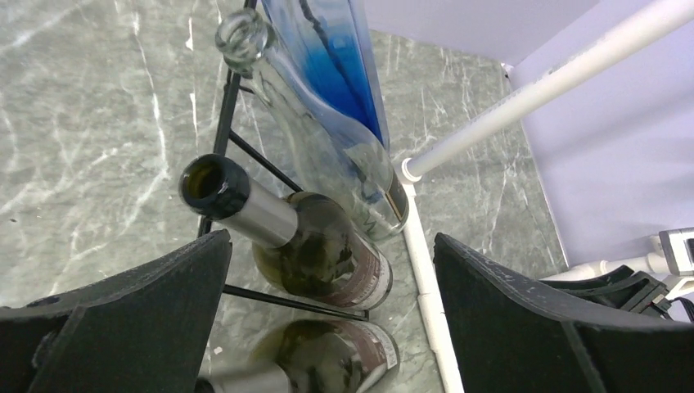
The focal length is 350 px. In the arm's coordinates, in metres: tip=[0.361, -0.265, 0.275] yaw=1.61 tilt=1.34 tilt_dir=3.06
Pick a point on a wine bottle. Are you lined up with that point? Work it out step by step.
Wine bottle: pixel (314, 257)
Going straight down, the gripper lands at: (269, 279)
Gap right in the picture ≈ 0.021 m
Gap up in the picture ≈ 0.012 m
Picture right, in the arm's axes = (cos(yaw), sin(yaw)) = (cos(1.61), sin(1.61)) = (-0.039, 0.999)
Picture up, in the arm's axes = (-sin(yaw), cos(yaw)) = (-0.999, -0.039)
Move = gap right · picture right + gap up · picture up = 0.021 · (-0.039, 0.999) + 0.012 · (-0.999, -0.039) = (-0.013, 0.021) m
Goal = tip + move = (0.361, -0.265) + (-0.013, 0.021) = (0.348, -0.244) m
Distance to move = √((-0.013)² + 0.021²) = 0.025 m
Lined up (within 0.02 m)? 0.025 ≥ 0.02, so no
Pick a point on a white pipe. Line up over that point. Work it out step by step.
White pipe: pixel (664, 15)
Going straight down, the gripper lands at: (269, 279)
Gap right in the picture ≈ 0.197 m
Gap up in the picture ≈ 0.160 m
Picture right, in the arm's axes = (cos(yaw), sin(yaw)) = (cos(1.61), sin(1.61)) = (-0.039, 0.999)
Picture up, in the arm's axes = (-sin(yaw), cos(yaw)) = (-0.999, -0.039)
Move = gap right · picture right + gap up · picture up = 0.197 · (-0.039, 0.999) + 0.160 · (-0.999, -0.039) = (-0.168, 0.191) m
Goal = tip + move = (0.361, -0.265) + (-0.168, 0.191) = (0.193, -0.074) m
Distance to move = √((-0.168)² + 0.191²) = 0.254 m
Lined up before moving (within 0.02 m)? 0.254 ≥ 0.02, so no
